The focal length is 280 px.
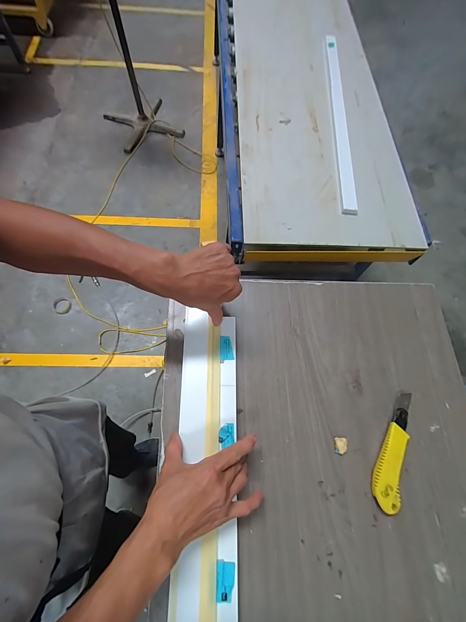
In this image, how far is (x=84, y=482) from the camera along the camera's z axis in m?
0.37

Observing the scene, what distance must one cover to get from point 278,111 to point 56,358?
147.6 cm

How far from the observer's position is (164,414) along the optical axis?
40.8 cm

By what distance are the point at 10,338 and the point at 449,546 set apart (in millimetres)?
1694

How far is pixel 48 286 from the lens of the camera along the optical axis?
1.45 meters

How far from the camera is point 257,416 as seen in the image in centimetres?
42.0

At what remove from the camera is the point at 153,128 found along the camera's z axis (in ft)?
6.66

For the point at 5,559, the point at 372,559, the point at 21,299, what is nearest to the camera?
the point at 5,559

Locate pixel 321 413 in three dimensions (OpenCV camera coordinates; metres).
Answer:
(0.137, 0.162, 0.426)

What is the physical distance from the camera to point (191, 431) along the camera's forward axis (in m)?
0.38

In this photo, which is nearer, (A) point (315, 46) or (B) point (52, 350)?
(B) point (52, 350)

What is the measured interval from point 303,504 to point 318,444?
0.09 m

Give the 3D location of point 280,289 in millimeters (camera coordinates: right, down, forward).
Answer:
(85, -36, 517)

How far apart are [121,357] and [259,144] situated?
112.2 centimetres

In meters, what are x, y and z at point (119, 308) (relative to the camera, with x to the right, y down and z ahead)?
(-0.609, -0.002, 1.456)

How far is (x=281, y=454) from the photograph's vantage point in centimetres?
39.9

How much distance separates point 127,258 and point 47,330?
1328mm

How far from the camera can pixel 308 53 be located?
1410mm

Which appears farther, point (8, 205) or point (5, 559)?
point (8, 205)

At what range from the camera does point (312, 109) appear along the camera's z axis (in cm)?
123.7

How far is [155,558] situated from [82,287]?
1.51 metres

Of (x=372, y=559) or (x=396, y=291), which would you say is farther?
(x=396, y=291)

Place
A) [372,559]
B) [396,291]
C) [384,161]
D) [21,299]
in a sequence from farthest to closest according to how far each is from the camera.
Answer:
[21,299] → [384,161] → [396,291] → [372,559]
